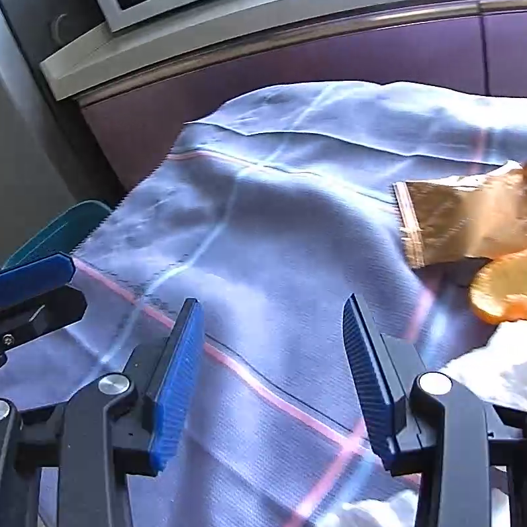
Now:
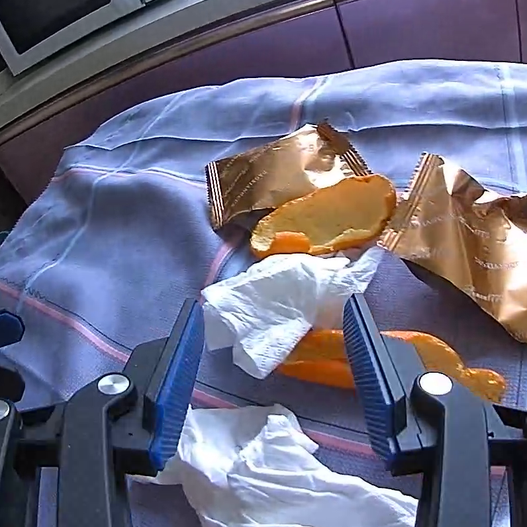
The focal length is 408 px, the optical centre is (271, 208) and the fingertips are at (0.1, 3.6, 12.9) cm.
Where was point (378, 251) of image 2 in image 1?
out of view
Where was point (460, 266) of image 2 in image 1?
out of view
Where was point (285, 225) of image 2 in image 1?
[500, 280]
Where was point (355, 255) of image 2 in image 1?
out of view
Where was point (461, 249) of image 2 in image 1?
out of view
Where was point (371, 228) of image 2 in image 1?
out of view
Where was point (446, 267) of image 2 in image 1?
out of view
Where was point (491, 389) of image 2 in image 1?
out of view
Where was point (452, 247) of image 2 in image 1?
out of view
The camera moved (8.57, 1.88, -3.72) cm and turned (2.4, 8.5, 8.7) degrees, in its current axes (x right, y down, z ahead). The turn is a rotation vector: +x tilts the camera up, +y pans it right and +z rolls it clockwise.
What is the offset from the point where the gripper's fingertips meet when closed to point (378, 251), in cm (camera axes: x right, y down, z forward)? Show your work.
Match in image 1: out of view, so can't triangulate
Depth: about 19.2 cm
Right of the camera: about 5.2 cm
Down from the camera: about 2.1 cm
From the fingertips = (right, down, depth) - fingertips = (5.2, 2.1, 19.2) - (0.1, 3.6, 12.9) = (5.1, -1.5, 6.3) cm
Between the fingers? no
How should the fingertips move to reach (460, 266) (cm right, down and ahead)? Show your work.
Match in image 1: out of view, so can't triangulate
Depth: about 16.3 cm
Right of the camera: about 8.2 cm
Down from the camera: about 2.5 cm
From the fingertips = (right, down, depth) - fingertips = (8.2, 2.5, 16.3) - (0.1, 3.6, 12.9) = (8.1, -1.1, 3.4) cm
Between the fingers? no
